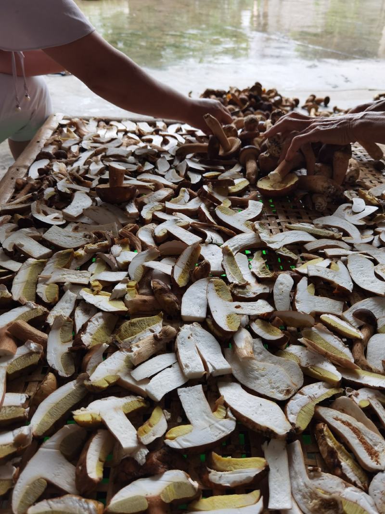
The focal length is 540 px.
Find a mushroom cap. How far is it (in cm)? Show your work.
Location: (277, 186)
Edges: (258, 189), (297, 182)
Apparent size = √((297 − 258)² + (189 − 182)²) = 40 px
Physical size ≈ 7.1 cm
Distance = focal length × physical size ÷ apparent size = 540 × 7.1 ÷ 40 = 95.8 cm
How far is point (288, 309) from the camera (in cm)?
73.0
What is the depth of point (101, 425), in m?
0.61
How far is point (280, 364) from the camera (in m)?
0.67
